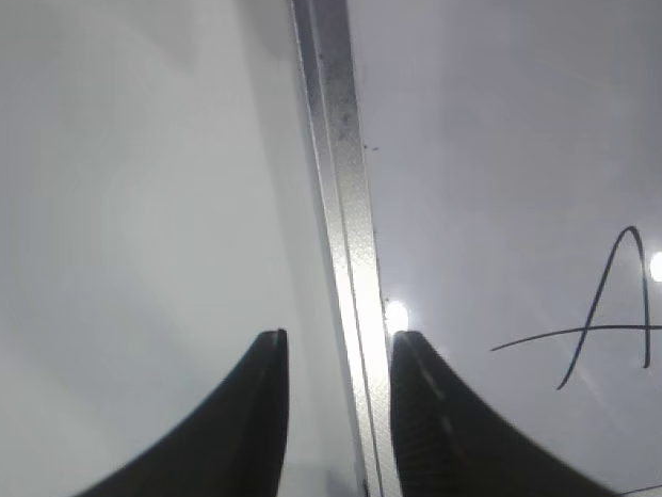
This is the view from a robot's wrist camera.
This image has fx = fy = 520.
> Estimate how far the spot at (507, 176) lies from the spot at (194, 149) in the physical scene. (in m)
0.125 meters.
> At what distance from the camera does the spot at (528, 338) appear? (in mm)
253 millimeters.
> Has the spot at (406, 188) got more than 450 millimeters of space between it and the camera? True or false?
False.
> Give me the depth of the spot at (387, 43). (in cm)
18.6 centimeters.
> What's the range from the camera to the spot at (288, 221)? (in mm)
215 millimeters.
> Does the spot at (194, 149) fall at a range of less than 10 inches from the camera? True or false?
True.
